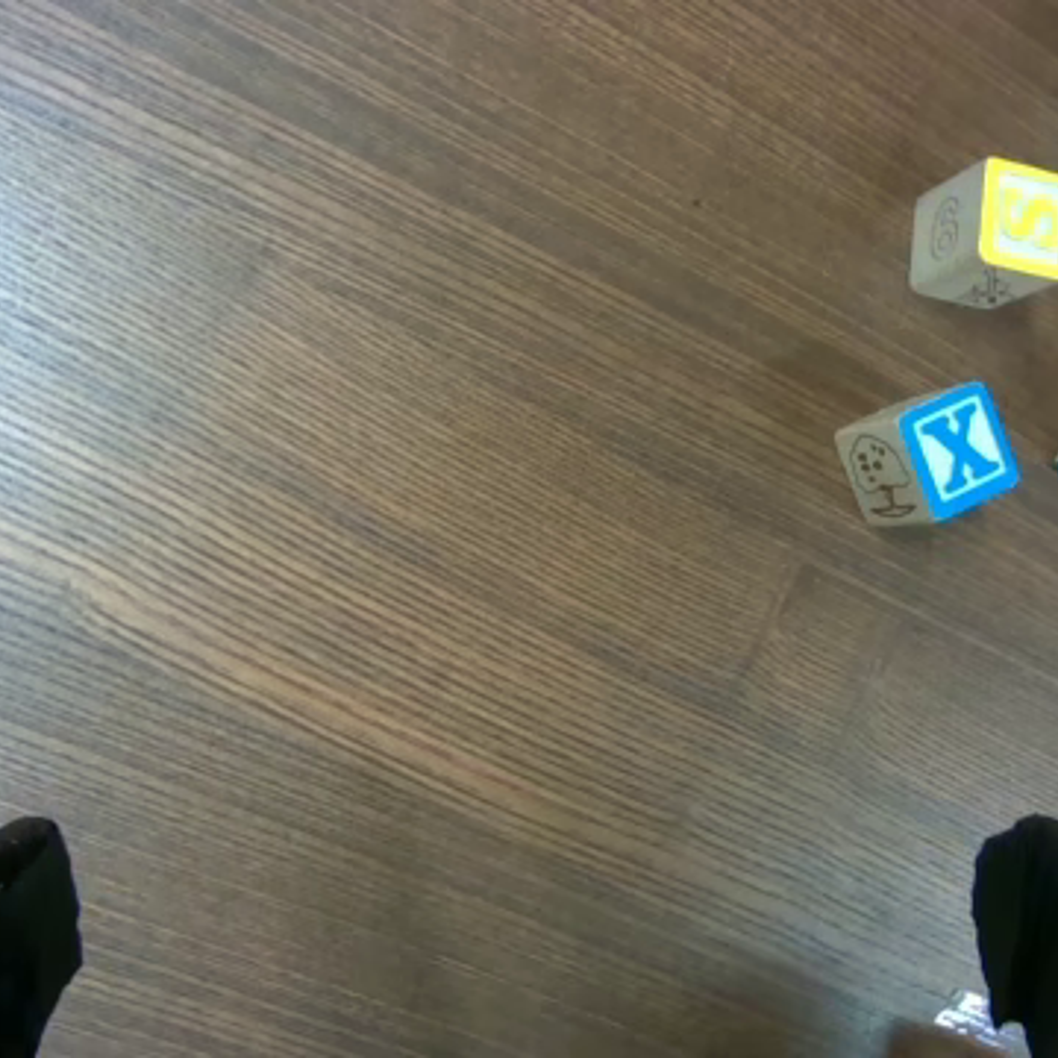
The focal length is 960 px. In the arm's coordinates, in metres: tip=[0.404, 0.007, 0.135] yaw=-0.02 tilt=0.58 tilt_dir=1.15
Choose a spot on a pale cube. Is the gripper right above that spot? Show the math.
Pale cube: at (994, 221)
Going straight down, the gripper lands at: (388, 707)
Offset right in the image ≈ 0.156 m
Offset up in the image ≈ 0.130 m
Image right, in the arm's axes = (cos(yaw), sin(yaw)) = (cos(-0.02), sin(-0.02)) = (1.000, -0.020)
Image up, in the arm's axes = (-sin(yaw), cos(yaw)) = (0.020, 1.000)
Move = offset right × image right + offset up × image up = 0.156 × (1.000, -0.020) + 0.130 × (0.020, 1.000) = (0.159, 0.127) m
Target = tip + move = (0.404, 0.007) + (0.159, 0.127) = (0.563, 0.134) m
Distance to move = √(0.159² + 0.127²) = 0.203 m
Lined up (within 0.02 m)? 0.203 ≥ 0.02, so no
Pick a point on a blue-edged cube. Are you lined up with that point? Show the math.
Blue-edged cube: at (930, 459)
Going straight down, the gripper lands at: (388, 707)
Offset right in the image ≈ 0.134 m
Offset up in the image ≈ 0.064 m
Image right, in the arm's axes = (cos(yaw), sin(yaw)) = (cos(-0.02), sin(-0.02)) = (1.000, -0.020)
Image up, in the arm's axes = (-sin(yaw), cos(yaw)) = (0.020, 1.000)
Move = offset right × image right + offset up × image up = 0.134 × (1.000, -0.020) + 0.064 × (0.020, 1.000) = (0.135, 0.061) m
Target = tip + move = (0.404, 0.007) + (0.135, 0.061) = (0.539, 0.068) m
Distance to move = √(0.135² + 0.061²) = 0.148 m
Lined up (within 0.02 m)? 0.148 ≥ 0.02, so no
